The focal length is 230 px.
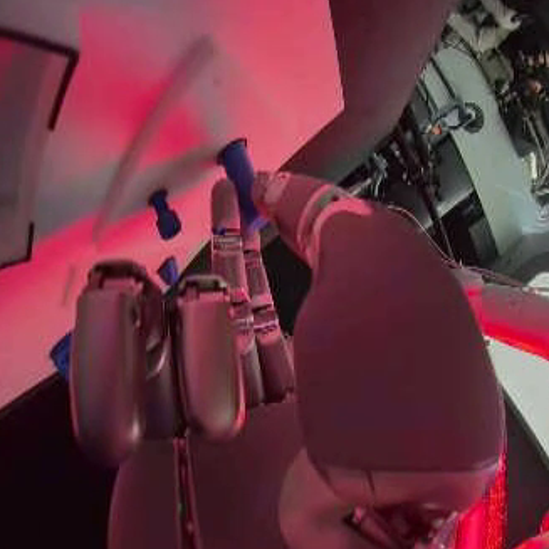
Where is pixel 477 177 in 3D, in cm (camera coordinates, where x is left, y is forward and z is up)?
(-240.3, 188.7, 93.9)

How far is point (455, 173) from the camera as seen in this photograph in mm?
1109

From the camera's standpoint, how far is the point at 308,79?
0.405 feet

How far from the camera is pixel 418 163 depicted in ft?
1.54

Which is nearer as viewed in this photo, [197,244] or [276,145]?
[276,145]

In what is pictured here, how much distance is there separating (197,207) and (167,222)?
0.06 m

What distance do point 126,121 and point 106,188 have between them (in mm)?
31

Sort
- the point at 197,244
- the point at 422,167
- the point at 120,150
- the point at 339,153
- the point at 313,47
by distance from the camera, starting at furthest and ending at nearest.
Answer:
the point at 422,167
the point at 339,153
the point at 197,244
the point at 313,47
the point at 120,150

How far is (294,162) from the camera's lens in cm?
24.4

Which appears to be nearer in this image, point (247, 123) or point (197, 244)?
point (247, 123)

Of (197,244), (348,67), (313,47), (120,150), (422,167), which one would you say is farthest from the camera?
(422,167)

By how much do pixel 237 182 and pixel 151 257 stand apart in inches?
4.15

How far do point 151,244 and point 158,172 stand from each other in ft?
0.23

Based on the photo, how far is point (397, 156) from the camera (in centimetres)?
53.7

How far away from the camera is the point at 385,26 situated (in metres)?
0.11

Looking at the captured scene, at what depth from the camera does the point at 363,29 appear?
0.10 metres

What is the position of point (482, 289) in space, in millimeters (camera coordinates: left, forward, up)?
(-408, 323, -27)

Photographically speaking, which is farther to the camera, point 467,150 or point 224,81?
point 467,150

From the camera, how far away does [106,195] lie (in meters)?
0.09

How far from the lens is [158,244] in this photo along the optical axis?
0.17m

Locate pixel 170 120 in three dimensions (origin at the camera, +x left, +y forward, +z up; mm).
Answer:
(46, 84, 53)

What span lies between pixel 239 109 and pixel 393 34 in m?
0.14

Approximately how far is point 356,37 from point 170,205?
151mm
